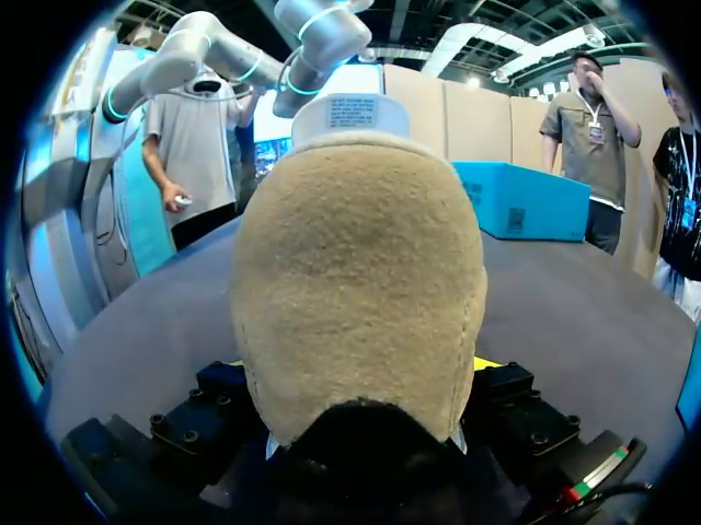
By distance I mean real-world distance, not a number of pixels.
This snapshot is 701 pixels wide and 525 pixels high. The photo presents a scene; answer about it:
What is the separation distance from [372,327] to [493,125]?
2.665 metres

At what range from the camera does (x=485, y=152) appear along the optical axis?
6.252 feet

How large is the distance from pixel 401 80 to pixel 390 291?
2.262 metres

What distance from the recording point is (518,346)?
14.0 cm

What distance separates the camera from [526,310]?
0.179m

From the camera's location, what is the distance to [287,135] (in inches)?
61.72

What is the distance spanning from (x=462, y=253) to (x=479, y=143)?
2.470m

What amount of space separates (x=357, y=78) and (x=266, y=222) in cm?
204.8

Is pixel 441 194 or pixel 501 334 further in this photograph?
pixel 501 334

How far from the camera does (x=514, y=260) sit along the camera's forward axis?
0.283 metres

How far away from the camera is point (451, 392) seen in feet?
0.181

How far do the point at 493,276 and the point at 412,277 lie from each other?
238mm

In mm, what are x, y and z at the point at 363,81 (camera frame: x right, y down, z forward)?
(-23, -1528, 1421)

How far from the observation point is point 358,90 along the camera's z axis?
145.7cm

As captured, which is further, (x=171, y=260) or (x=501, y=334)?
(x=171, y=260)

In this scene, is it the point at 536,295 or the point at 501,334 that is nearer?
the point at 501,334

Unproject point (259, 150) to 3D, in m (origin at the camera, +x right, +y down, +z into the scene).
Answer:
(-1.012, -1.124, 1.809)

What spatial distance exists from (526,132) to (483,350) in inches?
108.83

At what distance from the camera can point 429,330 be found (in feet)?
0.172

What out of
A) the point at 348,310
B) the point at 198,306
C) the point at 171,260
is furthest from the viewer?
the point at 171,260

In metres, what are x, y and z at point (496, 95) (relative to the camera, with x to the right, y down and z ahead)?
(1.414, -1.876, 1.659)

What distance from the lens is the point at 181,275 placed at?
0.268 m

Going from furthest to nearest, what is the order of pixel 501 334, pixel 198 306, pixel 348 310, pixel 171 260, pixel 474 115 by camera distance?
pixel 474 115, pixel 171 260, pixel 198 306, pixel 501 334, pixel 348 310
